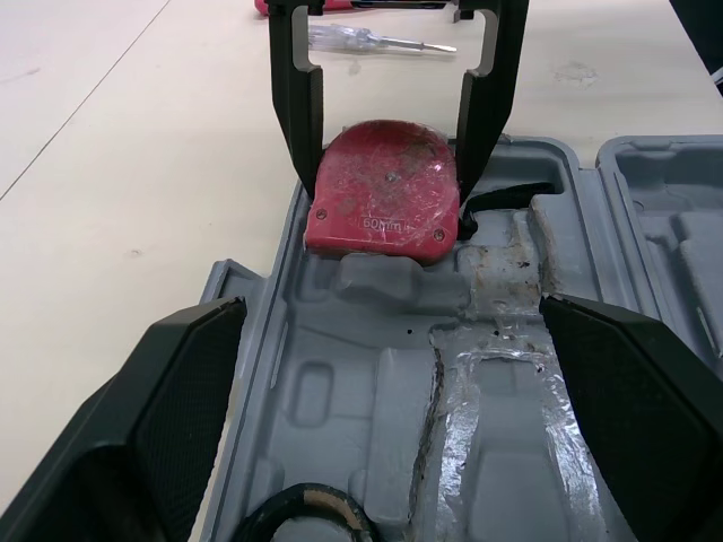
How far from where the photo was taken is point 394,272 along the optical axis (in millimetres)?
165

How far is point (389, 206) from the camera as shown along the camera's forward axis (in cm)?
17.1

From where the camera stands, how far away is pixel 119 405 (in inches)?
2.30

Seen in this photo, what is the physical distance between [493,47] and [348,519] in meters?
0.155

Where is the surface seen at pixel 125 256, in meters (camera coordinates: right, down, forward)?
(-0.122, -0.010, 0.232)

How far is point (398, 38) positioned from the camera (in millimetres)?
322

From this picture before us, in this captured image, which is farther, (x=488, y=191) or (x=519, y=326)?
(x=488, y=191)

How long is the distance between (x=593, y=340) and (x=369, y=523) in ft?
0.274

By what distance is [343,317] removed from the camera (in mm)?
172

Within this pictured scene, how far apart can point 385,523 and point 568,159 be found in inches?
6.21

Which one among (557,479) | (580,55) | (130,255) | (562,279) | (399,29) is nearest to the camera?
(557,479)

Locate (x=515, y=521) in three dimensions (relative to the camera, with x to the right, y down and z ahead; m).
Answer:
(0.045, 0.070, 0.125)

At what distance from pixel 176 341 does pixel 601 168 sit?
181 mm

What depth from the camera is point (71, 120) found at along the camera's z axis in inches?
12.95

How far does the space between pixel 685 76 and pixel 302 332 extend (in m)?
0.258

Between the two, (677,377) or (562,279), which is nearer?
(677,377)

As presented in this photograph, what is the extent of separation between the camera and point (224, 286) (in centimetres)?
16.1

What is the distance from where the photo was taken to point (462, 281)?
0.570 ft

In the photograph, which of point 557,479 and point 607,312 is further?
point 557,479

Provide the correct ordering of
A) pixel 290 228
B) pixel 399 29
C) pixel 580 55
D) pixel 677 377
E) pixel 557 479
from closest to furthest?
pixel 677 377 < pixel 557 479 < pixel 290 228 < pixel 580 55 < pixel 399 29

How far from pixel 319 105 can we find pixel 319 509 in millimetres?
144

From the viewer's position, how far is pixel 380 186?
0.574ft

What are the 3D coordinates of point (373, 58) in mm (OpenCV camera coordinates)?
(11, -155, 312)
